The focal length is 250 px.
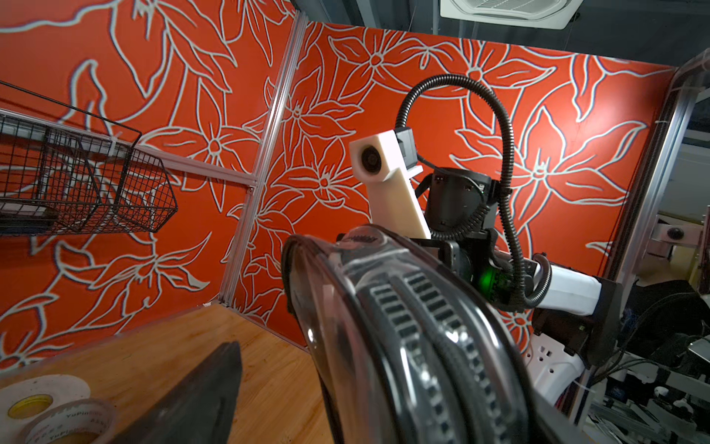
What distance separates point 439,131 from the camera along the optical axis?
71.2cm

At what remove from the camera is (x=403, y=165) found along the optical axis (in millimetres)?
180

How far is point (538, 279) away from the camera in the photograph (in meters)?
0.291

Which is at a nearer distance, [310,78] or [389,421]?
[389,421]

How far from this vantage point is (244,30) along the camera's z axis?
2.193ft

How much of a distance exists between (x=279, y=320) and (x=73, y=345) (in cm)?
46.5

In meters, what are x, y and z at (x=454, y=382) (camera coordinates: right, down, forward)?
(0.024, 0.040, 0.063)

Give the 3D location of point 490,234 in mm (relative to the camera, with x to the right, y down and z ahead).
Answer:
(132, 18, 249)

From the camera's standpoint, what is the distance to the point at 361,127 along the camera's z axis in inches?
30.79

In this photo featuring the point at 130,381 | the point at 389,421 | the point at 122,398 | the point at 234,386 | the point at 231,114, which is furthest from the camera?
the point at 231,114

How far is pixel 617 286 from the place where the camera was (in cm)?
35.9

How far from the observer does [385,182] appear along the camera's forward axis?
0.185 m

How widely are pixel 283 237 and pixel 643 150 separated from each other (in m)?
0.985

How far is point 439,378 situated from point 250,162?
88.4 cm

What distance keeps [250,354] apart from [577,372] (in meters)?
0.664

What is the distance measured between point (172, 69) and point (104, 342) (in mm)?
573

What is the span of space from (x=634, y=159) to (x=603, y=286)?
0.432m

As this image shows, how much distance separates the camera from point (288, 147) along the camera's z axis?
856mm

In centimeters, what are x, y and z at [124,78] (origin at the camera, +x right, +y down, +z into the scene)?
(-44.2, -23.9, 46.7)

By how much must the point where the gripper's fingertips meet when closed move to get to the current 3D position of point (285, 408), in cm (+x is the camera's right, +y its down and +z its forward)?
(-15.4, 32.6, 42.1)

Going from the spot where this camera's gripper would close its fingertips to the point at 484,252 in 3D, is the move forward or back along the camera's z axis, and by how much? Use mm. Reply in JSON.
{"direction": "forward", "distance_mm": 160}

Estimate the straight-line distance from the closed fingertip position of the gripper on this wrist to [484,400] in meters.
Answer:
0.046

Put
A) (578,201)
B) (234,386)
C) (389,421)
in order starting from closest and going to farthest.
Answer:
(389,421) → (234,386) → (578,201)

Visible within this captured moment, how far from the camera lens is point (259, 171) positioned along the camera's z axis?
2.810 ft

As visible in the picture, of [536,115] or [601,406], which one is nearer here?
[536,115]

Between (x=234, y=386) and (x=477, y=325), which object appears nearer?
(x=477, y=325)

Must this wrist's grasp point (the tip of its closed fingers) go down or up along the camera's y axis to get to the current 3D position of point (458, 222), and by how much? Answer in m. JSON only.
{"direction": "up", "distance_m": 0.044}
